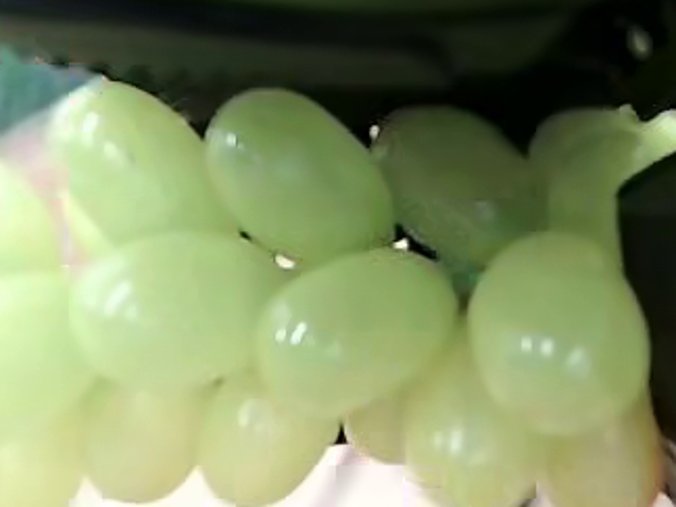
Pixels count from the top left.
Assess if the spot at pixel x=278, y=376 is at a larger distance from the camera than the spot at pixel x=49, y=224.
no
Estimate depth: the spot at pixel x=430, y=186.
2.9 in
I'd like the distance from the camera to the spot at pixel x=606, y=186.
2.7 in
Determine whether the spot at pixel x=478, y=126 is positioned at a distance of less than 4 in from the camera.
yes
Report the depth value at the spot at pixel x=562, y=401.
2.5 in
